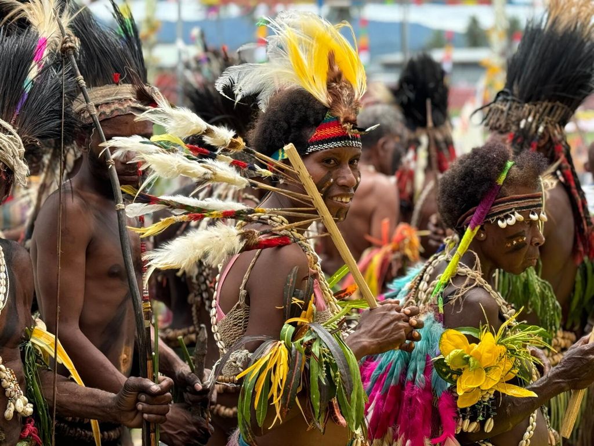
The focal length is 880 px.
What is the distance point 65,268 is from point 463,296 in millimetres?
1644

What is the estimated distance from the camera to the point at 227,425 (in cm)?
381

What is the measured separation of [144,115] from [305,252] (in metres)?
0.75

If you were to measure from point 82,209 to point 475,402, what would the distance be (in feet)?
5.96

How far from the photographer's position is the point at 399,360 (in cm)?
377

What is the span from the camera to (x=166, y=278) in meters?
5.64

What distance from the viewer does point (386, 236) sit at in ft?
26.3

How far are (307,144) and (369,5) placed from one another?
20071mm

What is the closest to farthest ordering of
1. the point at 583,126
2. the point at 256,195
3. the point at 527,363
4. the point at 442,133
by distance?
the point at 527,363 → the point at 256,195 → the point at 442,133 → the point at 583,126

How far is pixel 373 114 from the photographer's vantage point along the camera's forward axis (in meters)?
9.24

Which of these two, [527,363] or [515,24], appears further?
[515,24]

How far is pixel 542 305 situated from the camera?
4.77 meters

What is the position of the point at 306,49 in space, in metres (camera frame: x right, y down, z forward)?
(0.03, -0.63, 3.18)

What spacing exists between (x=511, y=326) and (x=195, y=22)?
19.0 metres

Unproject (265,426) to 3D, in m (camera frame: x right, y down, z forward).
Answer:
(-0.11, 0.70, 3.01)

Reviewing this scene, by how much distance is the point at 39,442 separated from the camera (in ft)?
10.4

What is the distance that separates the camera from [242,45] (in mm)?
3848

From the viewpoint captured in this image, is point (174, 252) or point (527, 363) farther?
point (527, 363)

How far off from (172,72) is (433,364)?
1257 centimetres

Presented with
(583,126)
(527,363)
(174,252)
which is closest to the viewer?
(174,252)

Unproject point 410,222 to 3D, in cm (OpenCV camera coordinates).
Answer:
(114, 0, 875)

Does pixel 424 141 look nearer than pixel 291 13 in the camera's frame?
No

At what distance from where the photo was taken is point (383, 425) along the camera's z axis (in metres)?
3.71
